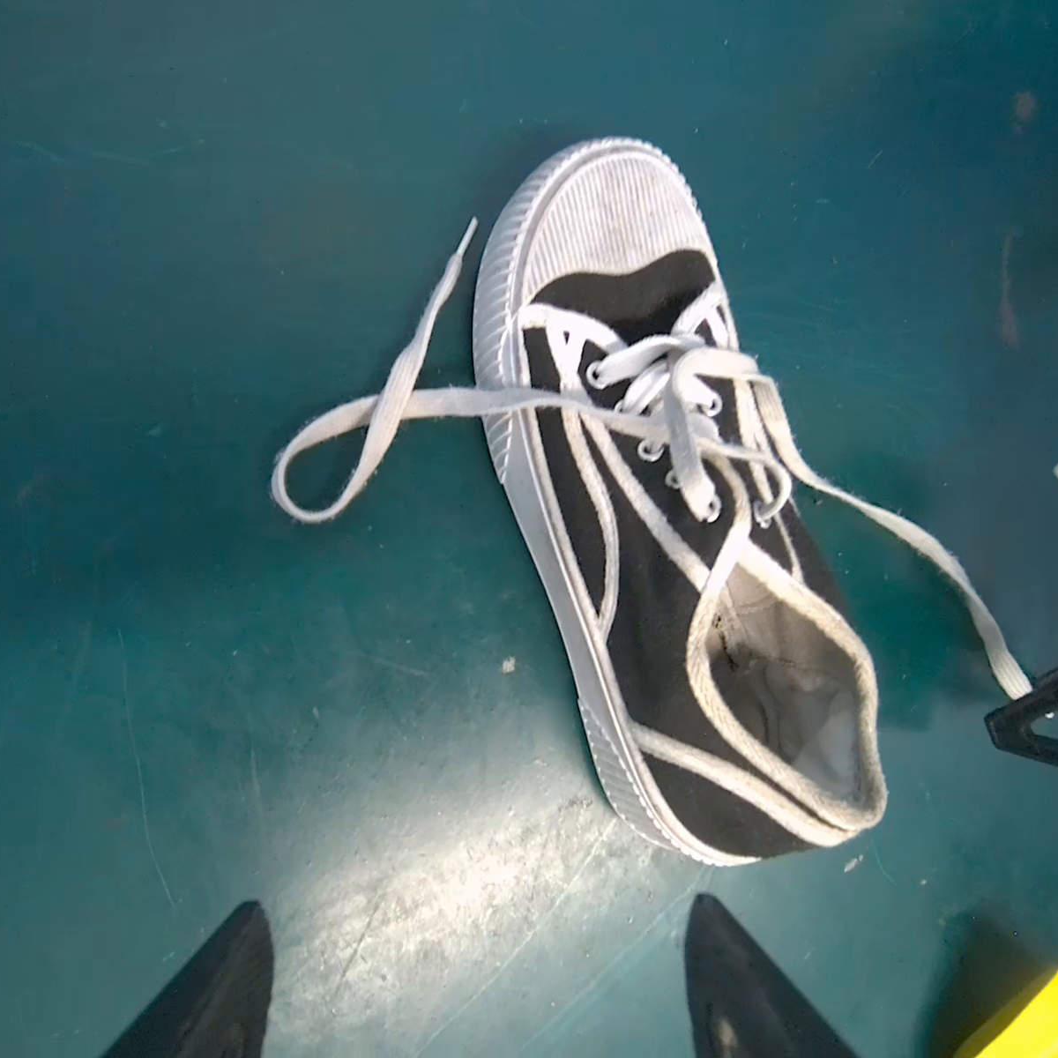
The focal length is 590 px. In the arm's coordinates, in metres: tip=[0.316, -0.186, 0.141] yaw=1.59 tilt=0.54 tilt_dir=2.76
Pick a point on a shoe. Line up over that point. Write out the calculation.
Shoe: pixel (649, 460)
Going straight down, the gripper lands at: (388, 733)
Error right in the picture ≈ 0.079 m
Error up in the picture ≈ 0.088 m
Picture right, in the arm's axes = (cos(yaw), sin(yaw)) = (cos(1.59), sin(1.59)) = (-0.019, 1.000)
Picture up, in the arm's axes = (-sin(yaw), cos(yaw)) = (-1.000, -0.019)
Move = error right * picture right + error up * picture up = 0.079 * (-0.019, 1.000) + 0.088 * (-1.000, -0.019) = (-0.090, 0.077) m
Goal = tip + move = (0.316, -0.186) + (-0.090, 0.077) = (0.226, -0.109) m
Distance to move = sqrt((-0.090)^2 + 0.077^2) = 0.118 m
Lined up already (within 0.02 m)? 0.118 >= 0.02, so no
